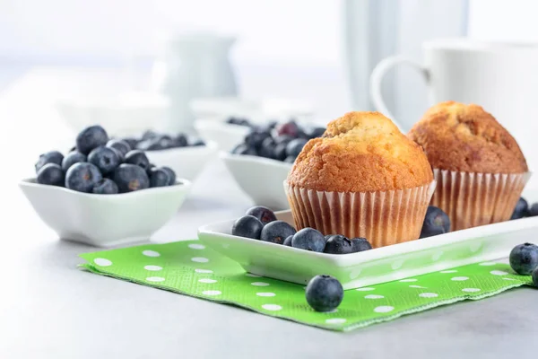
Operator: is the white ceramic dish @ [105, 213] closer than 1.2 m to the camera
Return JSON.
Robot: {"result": true}
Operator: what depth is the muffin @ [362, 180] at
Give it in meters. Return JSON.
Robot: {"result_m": 0.63}
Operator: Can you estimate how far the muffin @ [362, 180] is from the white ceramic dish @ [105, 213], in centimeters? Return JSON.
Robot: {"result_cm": 14}
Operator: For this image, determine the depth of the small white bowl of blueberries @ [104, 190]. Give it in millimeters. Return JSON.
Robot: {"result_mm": 686}
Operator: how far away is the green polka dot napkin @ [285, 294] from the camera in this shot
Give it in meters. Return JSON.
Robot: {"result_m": 0.59}
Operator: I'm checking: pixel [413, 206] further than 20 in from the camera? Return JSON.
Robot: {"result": true}
